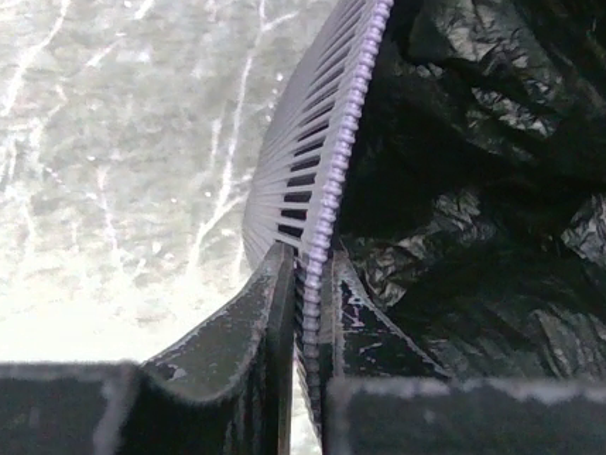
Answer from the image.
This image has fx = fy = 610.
Identify whichever of point <23, 205> and point <459, 36> lies farther from the camera. Tell me briefly. Point <23, 205>, by depth.
Please tell me the depth of point <304, 45> as seen from the camera. Give it in m. Tell me briefly. Close to 0.429 meters.
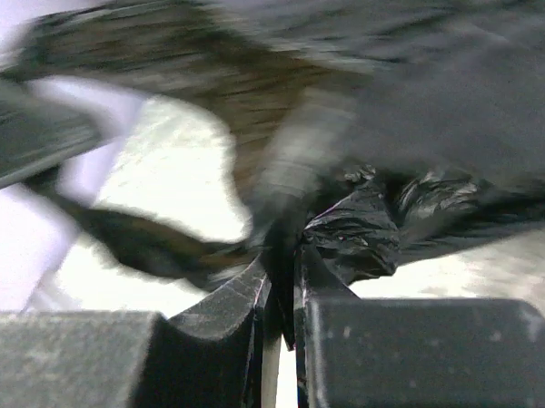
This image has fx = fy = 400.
Identify whichever of point <57, 233> and point <270, 238> lies farther from the camera. Tell me briefly. Point <57, 233>, by depth.
Please tell me the depth of point <272, 238> as seen from the camera. Give it in m. Tell me briefly. Close to 0.132 meters.
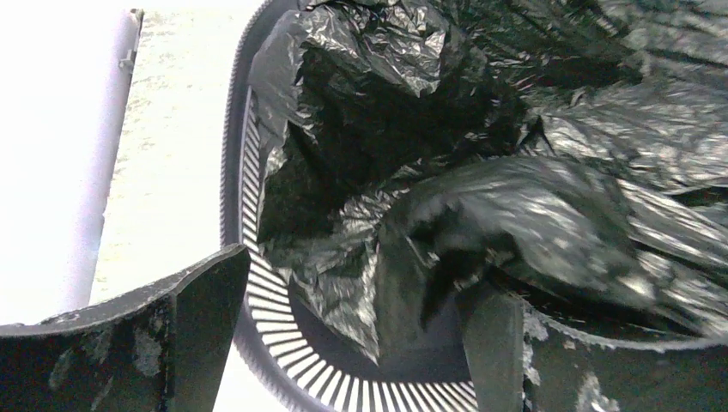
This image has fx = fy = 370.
Identify whichever of point <27, 156> and point <87, 385> lies farther from the camera. Tell me briefly. Point <27, 156>, by depth.
Please tell me the depth of point <489, 319> as seen from the camera. Give it in m. Tell me briefly. Close to 0.103 meters.
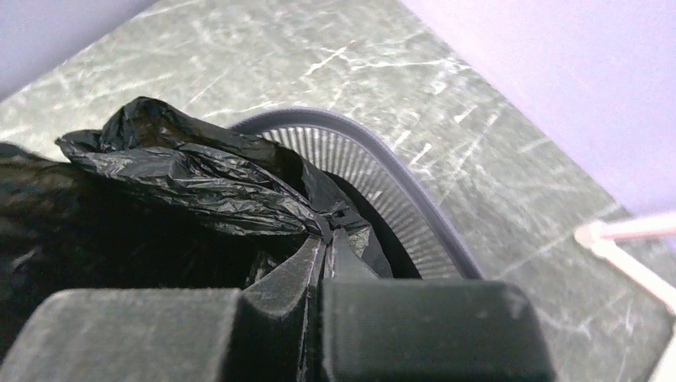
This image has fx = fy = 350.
Please tell me the depth of point <281, 206> as seen from the camera. Give it in m. Tell me briefly. Close to 0.146 meters.
